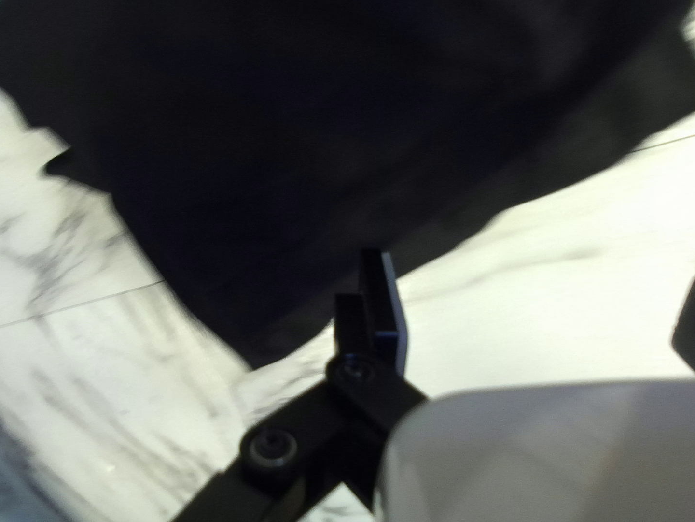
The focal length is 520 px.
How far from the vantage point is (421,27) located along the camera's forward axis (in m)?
0.24

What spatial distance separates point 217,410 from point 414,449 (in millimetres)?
340

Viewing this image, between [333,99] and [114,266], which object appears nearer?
[333,99]

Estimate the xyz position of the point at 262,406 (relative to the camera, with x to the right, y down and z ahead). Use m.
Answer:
(-0.061, 0.104, 0.370)

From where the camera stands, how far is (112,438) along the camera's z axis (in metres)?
0.42

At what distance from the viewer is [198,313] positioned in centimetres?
32.7

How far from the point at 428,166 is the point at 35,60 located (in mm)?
223

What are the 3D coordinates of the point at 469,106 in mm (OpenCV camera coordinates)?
(56, -72, 249)

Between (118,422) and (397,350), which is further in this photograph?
(118,422)

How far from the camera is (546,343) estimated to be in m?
0.30

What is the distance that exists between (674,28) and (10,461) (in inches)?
23.38

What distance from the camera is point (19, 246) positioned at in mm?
350

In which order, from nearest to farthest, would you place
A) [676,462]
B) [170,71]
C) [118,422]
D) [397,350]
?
1. [676,462]
2. [397,350]
3. [170,71]
4. [118,422]

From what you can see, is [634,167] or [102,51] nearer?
[634,167]

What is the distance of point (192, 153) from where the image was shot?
0.934ft

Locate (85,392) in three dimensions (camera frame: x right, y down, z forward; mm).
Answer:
(-211, 105, 405)

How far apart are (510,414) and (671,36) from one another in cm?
21.4

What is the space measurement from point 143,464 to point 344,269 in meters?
0.28

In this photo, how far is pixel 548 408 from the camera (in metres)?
0.07

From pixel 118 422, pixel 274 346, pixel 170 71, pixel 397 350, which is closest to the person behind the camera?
pixel 397 350

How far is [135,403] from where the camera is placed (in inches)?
15.67

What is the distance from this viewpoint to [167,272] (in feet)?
1.05

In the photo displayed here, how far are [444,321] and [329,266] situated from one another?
7.4 centimetres
